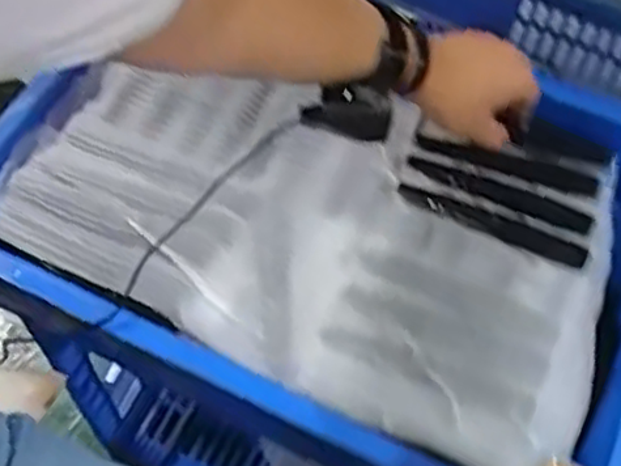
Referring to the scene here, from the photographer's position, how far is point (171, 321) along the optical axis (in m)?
0.676

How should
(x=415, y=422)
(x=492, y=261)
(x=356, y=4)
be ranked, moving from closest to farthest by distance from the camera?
1. (x=356, y=4)
2. (x=415, y=422)
3. (x=492, y=261)

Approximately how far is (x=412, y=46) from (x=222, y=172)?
0.692 feet

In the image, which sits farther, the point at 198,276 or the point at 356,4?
the point at 198,276

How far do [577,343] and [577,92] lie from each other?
0.252m

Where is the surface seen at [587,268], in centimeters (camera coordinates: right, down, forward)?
(23.7, 3.1, 69.2)

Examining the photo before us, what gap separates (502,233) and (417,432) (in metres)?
0.192

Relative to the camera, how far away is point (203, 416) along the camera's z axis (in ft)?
3.805

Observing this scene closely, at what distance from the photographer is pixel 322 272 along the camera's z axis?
0.704m

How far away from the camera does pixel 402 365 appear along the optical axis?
2.151ft

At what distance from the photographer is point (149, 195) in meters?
0.717

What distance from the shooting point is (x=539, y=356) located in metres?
0.671

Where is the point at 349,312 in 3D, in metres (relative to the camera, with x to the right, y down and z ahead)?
(0.033, 0.066, 0.684)

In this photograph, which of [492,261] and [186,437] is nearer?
[492,261]

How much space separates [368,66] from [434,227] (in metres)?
0.193

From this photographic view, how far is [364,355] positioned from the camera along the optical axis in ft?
2.177

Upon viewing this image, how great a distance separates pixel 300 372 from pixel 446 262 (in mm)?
162

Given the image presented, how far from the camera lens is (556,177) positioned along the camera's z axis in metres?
0.751

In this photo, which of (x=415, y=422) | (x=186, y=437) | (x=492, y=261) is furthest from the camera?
(x=186, y=437)

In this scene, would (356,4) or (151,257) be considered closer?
(356,4)

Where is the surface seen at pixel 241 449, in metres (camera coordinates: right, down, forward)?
(-0.095, 0.299, 1.136)

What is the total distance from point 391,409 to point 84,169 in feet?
1.115

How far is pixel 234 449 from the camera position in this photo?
114.2 cm
